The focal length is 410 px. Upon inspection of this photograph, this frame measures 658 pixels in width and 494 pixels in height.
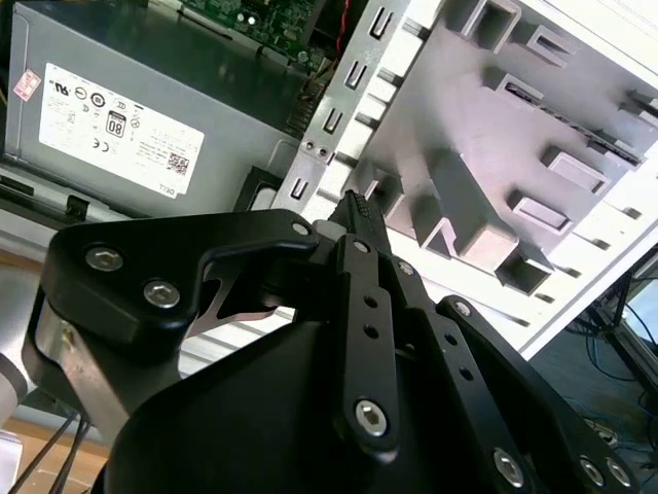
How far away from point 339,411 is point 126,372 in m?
0.038

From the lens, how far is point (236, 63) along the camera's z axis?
0.879 feet

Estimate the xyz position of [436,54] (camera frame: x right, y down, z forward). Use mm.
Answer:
(85, -148, 316)

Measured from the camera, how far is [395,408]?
70 mm

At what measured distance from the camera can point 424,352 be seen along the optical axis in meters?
0.096

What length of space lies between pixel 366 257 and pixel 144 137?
0.480ft

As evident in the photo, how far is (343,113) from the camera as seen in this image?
181 millimetres

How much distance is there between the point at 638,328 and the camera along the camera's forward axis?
129.6 cm

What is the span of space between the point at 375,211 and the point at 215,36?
0.751 ft

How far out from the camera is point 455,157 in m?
0.344

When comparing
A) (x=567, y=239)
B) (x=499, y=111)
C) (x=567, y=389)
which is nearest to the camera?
(x=499, y=111)

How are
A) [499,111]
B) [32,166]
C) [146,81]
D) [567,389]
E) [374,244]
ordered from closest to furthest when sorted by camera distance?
[374,244]
[146,81]
[32,166]
[499,111]
[567,389]

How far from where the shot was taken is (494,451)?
6.9 centimetres

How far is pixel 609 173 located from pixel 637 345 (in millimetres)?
1179

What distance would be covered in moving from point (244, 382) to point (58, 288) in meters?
0.038

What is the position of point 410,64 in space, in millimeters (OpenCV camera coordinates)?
(67, -144, 325)

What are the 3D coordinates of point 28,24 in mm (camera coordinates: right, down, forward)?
(-133, -98, 179)

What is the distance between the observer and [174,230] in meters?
0.093

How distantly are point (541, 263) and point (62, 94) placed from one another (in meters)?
0.379

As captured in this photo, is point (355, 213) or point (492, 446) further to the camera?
point (355, 213)

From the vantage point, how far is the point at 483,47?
0.290 metres

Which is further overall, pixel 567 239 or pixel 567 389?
pixel 567 389

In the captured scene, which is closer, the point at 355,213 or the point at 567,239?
the point at 355,213
